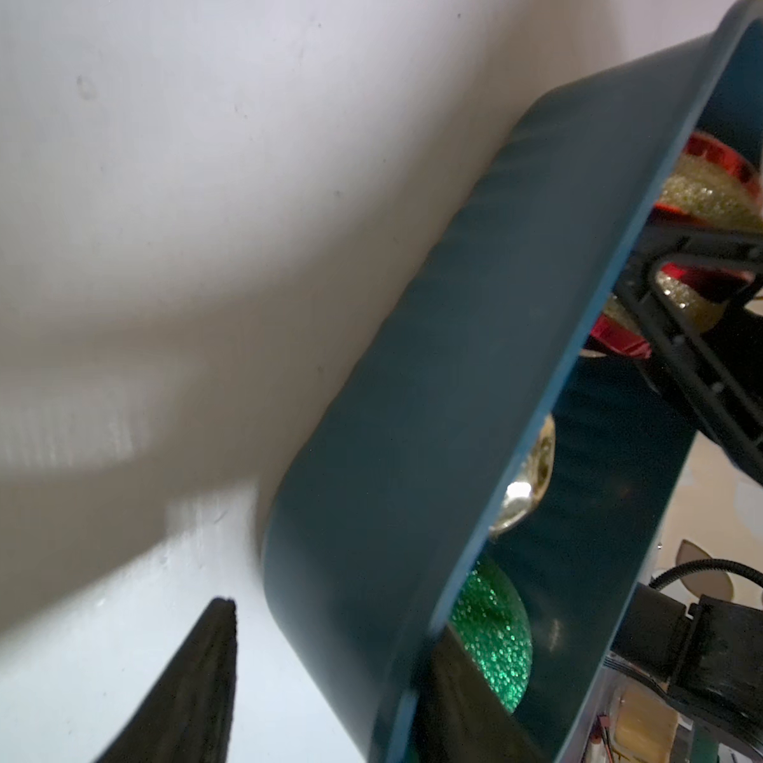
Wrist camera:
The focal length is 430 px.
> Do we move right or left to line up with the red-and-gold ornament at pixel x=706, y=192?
Hmm, right.
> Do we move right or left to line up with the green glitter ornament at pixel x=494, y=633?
Hmm, right.
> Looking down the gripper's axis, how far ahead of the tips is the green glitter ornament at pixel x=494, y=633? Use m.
0.025 m ahead.
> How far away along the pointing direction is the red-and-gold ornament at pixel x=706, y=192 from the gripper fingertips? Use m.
Something like 0.080 m.
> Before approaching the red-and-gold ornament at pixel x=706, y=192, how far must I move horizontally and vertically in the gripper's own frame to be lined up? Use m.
You'd move 0.119 m to the right and 0.077 m up.
